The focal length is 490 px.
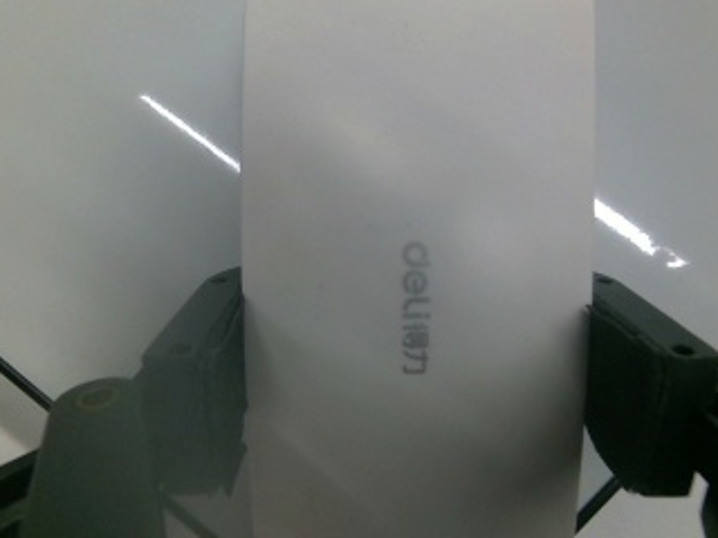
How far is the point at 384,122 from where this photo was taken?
8.3 centimetres

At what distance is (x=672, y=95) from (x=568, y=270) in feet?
0.199

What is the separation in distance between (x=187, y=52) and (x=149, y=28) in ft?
0.035

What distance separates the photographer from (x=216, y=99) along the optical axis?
0.372 ft

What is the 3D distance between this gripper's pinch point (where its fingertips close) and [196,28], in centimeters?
7.8

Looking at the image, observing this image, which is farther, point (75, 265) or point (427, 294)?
point (75, 265)

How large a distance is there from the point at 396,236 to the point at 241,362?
34 mm

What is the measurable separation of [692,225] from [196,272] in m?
0.115

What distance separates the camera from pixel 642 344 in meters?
0.070

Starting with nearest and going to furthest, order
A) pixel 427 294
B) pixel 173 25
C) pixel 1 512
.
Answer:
pixel 1 512, pixel 427 294, pixel 173 25

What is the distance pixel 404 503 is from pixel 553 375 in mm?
34

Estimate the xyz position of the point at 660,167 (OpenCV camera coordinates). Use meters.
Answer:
(0.069, -0.023, 0.110)

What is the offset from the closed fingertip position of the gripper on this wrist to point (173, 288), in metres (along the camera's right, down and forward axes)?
(-0.053, -0.002, 0.004)

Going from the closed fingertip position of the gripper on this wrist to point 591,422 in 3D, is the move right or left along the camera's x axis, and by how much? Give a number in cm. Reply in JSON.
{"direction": "right", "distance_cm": 3.1}

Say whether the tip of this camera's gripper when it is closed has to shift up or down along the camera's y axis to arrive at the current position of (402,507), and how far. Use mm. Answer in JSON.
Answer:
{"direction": "down", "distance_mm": 35}

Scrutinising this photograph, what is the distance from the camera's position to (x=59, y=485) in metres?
0.051

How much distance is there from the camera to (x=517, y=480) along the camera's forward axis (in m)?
0.083

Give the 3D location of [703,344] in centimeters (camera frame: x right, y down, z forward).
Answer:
(5.0, 1.1, 6.9)

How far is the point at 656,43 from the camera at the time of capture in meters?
0.111

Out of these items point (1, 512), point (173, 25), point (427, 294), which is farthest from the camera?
point (173, 25)

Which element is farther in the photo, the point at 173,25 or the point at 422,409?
the point at 173,25

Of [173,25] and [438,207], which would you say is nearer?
[438,207]

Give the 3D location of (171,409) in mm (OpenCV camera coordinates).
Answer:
(-26, 20, 69)

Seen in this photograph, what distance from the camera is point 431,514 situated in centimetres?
8.4

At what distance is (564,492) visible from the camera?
0.274 feet

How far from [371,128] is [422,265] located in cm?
2.5

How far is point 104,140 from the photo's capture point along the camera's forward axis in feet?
0.378
